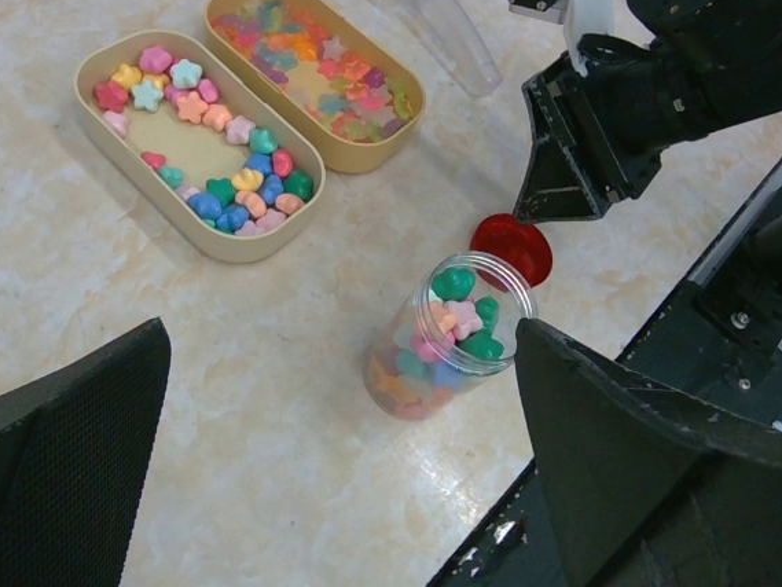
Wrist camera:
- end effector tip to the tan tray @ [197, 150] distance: 330 millimeters
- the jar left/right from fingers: right 46 millimeters
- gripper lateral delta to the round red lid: right 134 millimeters
